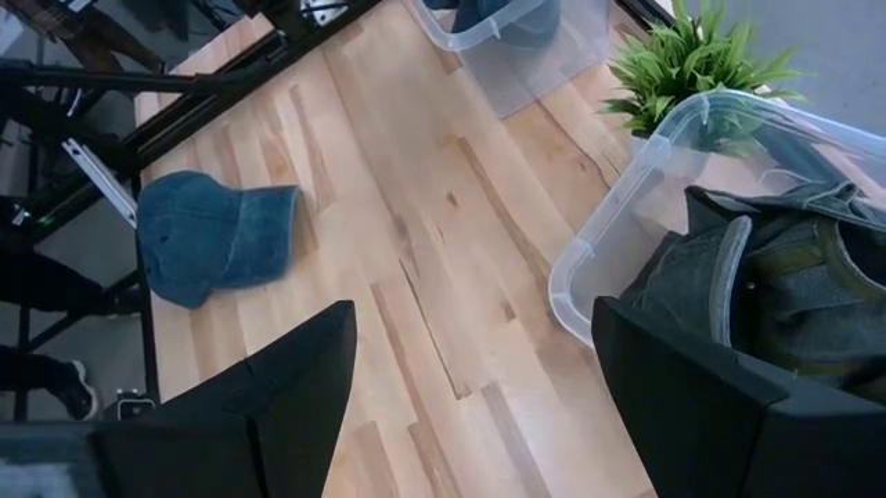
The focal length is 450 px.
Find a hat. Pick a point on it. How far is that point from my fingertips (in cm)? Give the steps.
Where the fingertips would meet: at (482, 324), depth ≈ 10.9 cm
Hat: at (216, 237), depth ≈ 53.6 cm
Forward = object depth - fingertip depth = 53.6 - 10.9 = 42.7 cm
Right of the fingertips ≈ -27.5 cm
Down from the fingertips ≈ -3.1 cm
Total distance = sqrt(forward^2 + right^2 + down^2) = sqrt(42.7^2 + (-27.5)^2 + (-3.1)^2) = 50.9 cm
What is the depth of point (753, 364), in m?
0.073
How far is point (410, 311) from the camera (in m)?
0.488
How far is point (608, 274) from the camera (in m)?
0.356
